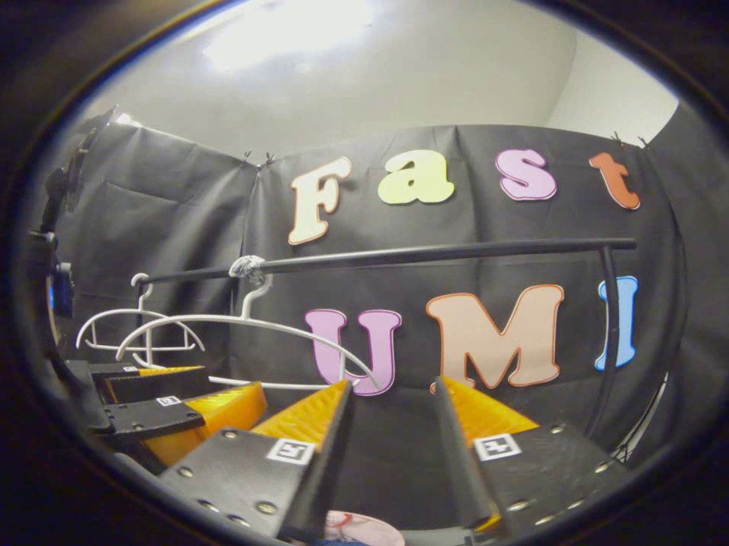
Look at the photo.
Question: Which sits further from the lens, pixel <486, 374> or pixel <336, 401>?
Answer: Pixel <486, 374>.

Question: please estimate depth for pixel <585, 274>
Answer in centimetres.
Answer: 44.1 cm.

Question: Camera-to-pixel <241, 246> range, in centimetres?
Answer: 92.4 cm.

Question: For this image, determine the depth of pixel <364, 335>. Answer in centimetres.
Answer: 65.3 cm.

